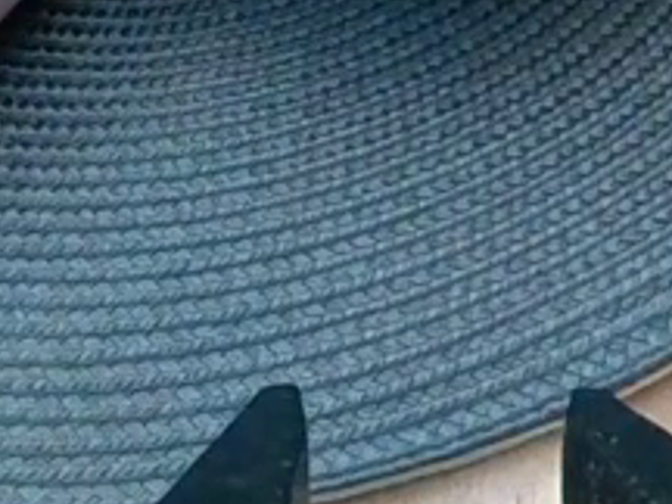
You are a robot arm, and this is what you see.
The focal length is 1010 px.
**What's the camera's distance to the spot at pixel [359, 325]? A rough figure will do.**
Roughly 6 in.

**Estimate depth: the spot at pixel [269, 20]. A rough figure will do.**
Roughly 8 in.

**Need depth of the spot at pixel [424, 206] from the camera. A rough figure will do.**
Roughly 7 in.

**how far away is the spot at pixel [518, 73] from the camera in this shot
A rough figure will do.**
Roughly 7 in.

